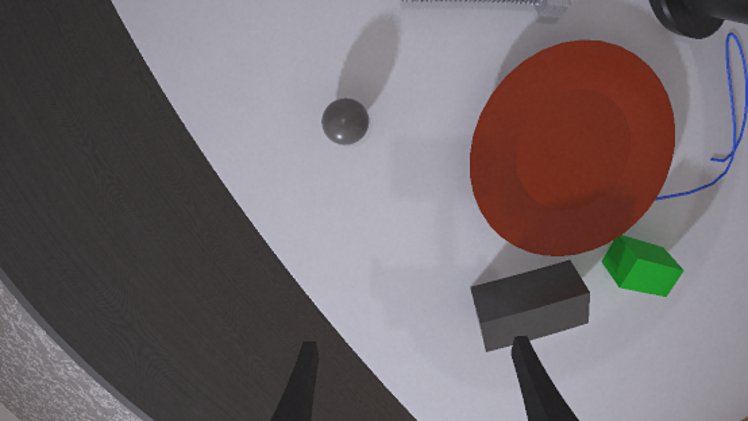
jaw alignment to the plate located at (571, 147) - 14.7 cm to the right, 1.8 cm up
forward gap from the fingertips along the tool axis to the block located at (531, 304) - 15.6 cm
Wrist camera up/down from the tool axis toward the ball - up
the block located at (642, 266) forward distance from tips along the tool axis - 15.8 cm
